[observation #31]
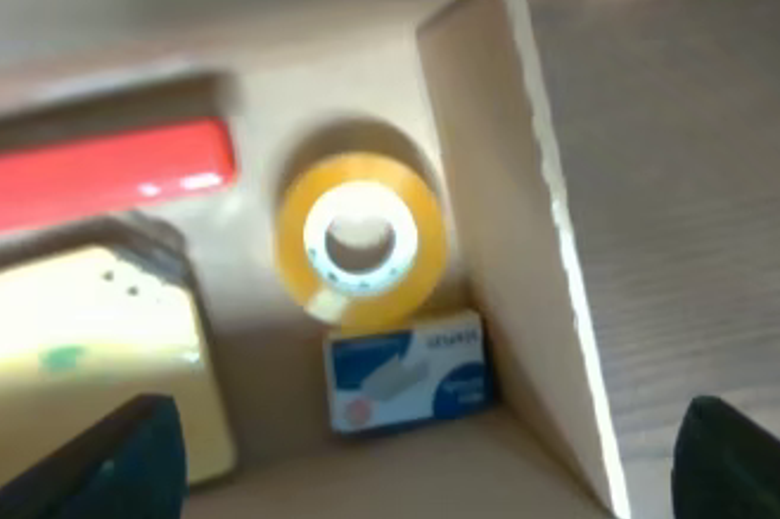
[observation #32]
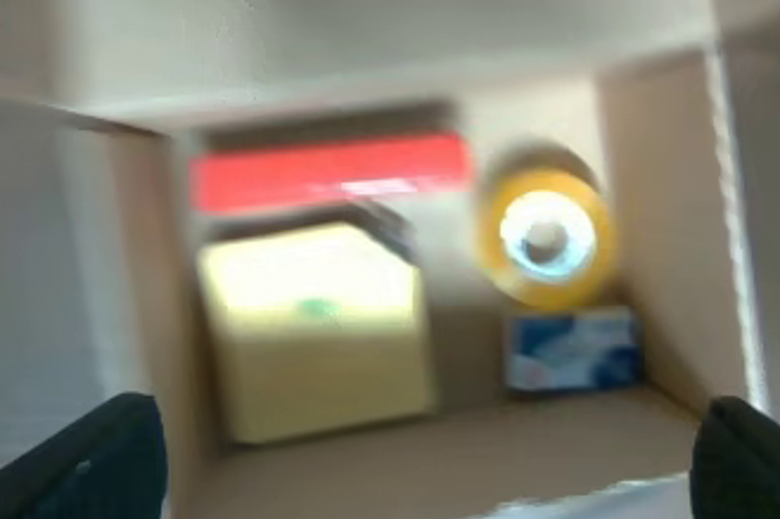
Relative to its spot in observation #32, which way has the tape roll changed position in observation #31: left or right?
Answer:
Left.
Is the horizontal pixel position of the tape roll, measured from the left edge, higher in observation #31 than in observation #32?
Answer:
No.
